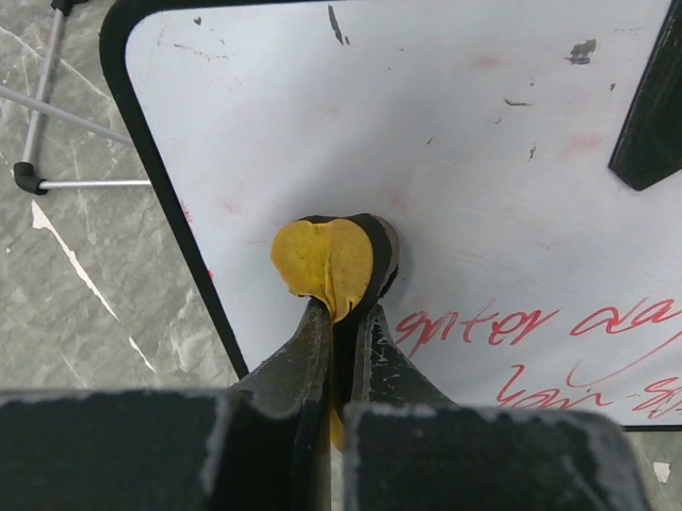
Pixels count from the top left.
Which is the far one, the spot at pixel (318,381) or the spot at pixel (510,372)?
The spot at pixel (510,372) is farther.
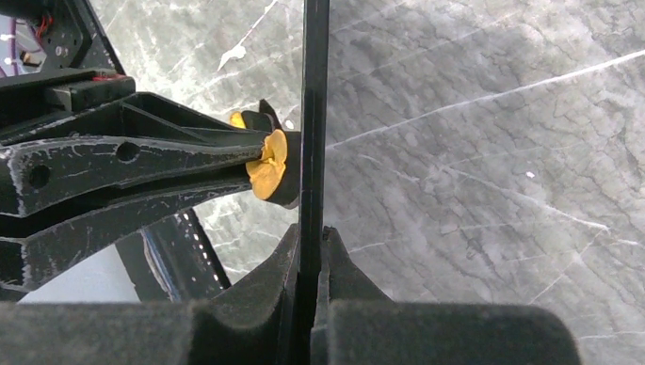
Which is the far one, the spot at pixel (473,58) or the spot at pixel (194,262)?
The spot at pixel (194,262) is farther.
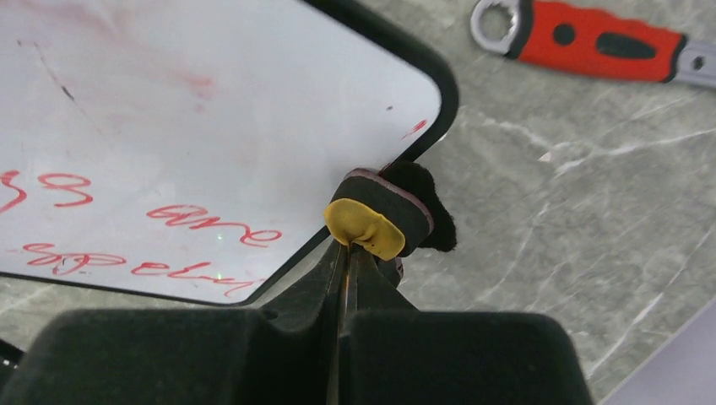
Which is the far one, the spot at pixel (277,89) or the spot at pixel (580,218)?
The spot at pixel (580,218) is farther.
